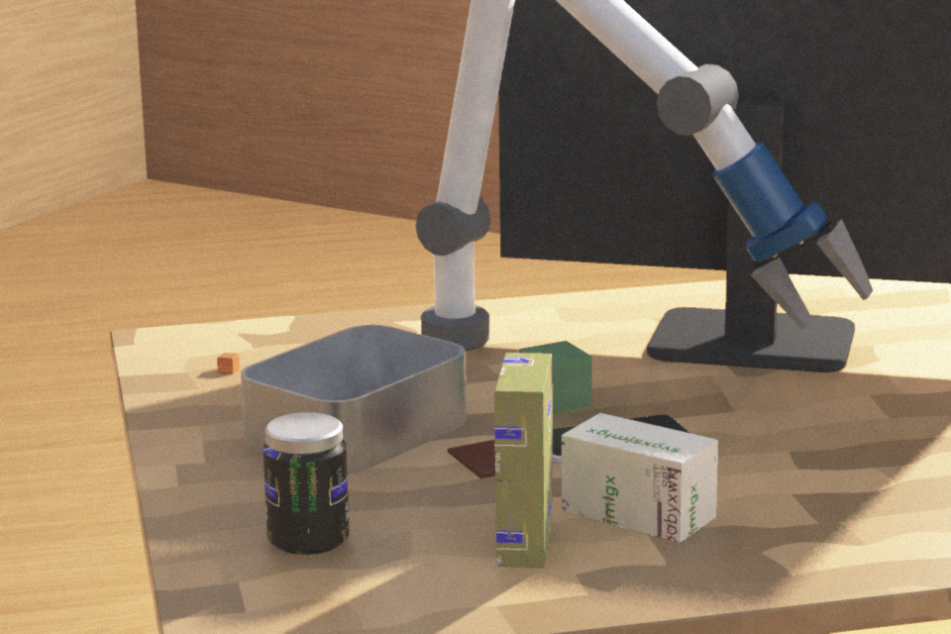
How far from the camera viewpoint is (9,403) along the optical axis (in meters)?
4.201

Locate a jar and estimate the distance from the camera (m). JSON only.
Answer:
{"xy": [306, 483], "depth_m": 1.825}

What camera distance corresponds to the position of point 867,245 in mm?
2301

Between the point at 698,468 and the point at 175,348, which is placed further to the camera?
the point at 175,348

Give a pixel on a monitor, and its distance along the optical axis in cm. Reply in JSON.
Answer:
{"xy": [658, 190], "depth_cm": 234.1}

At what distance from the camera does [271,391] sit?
2.042 m

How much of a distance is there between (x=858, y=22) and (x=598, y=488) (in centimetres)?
64.3

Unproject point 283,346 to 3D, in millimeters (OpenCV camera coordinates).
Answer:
(-218, 33, 2385)

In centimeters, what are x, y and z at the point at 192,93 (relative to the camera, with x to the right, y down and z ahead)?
(-76.8, -60.6, 570.5)

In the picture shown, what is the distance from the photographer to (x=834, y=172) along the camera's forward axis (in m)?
2.285

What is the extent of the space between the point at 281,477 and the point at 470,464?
0.264 m

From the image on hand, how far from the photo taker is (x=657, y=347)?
2333 mm

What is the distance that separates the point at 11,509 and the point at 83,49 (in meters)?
2.162

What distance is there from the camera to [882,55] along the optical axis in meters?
2.233

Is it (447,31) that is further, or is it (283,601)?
(447,31)

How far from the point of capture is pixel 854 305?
249.4cm

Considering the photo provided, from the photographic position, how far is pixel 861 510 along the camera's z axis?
192.5 centimetres

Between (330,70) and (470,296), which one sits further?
(330,70)

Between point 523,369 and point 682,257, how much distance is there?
58.2 centimetres
